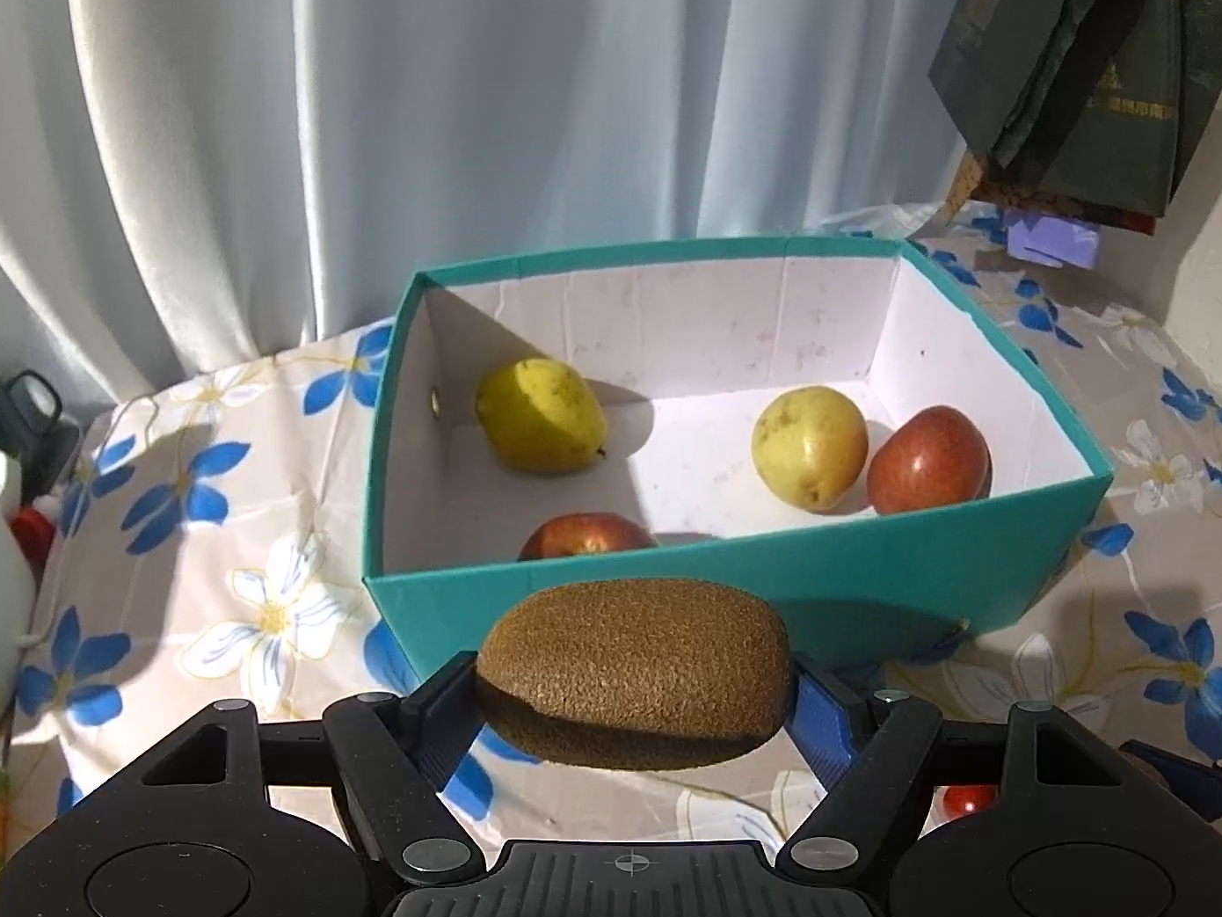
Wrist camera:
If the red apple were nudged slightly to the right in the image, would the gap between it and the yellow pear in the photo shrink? no
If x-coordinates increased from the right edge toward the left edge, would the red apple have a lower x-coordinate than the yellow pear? yes
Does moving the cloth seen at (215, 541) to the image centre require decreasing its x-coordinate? no
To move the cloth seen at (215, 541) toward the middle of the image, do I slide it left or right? right
